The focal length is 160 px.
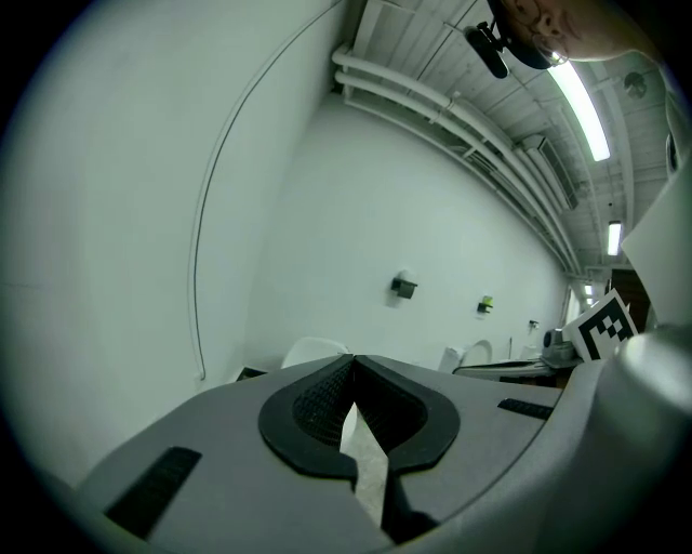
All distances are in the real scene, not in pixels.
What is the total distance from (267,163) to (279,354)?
1.350m

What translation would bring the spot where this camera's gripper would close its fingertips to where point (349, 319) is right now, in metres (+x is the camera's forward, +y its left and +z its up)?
(1.175, 0.018, -0.310)

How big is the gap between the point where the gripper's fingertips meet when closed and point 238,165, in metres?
0.775

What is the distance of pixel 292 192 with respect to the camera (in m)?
1.121

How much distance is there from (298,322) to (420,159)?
1803mm

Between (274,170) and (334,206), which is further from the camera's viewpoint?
(334,206)

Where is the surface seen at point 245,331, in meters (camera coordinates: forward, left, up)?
(1.134, 0.837, -0.455)

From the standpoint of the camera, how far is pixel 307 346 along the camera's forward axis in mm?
913

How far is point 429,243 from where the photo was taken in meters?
1.363

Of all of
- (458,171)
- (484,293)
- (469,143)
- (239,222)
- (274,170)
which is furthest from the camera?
(484,293)

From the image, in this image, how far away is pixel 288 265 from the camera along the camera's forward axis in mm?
1164

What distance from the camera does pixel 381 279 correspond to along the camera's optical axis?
4.285 ft

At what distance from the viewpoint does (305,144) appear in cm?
110.0

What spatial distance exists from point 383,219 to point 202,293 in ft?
4.094

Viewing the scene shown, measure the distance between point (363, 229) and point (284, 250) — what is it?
0.619 meters

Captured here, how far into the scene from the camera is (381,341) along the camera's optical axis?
135.0cm

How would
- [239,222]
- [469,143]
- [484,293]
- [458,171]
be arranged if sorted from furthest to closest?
[484,293] > [458,171] > [469,143] > [239,222]

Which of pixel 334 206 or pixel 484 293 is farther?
pixel 484 293

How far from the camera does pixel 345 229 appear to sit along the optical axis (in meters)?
1.221

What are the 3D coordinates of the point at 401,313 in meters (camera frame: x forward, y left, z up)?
(1.364, -0.438, -0.336)

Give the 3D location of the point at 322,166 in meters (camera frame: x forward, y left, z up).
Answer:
(1.145, 0.224, 0.858)

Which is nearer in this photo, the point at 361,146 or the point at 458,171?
the point at 361,146

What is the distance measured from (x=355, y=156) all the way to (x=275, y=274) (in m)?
1.146

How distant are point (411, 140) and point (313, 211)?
3.921ft

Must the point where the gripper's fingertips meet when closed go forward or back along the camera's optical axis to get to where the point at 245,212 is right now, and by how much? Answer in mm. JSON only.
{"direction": "forward", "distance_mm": 599}

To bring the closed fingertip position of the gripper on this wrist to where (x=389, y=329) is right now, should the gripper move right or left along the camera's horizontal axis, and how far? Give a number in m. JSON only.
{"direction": "right", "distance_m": 0.326}

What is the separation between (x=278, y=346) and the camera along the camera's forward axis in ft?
3.925
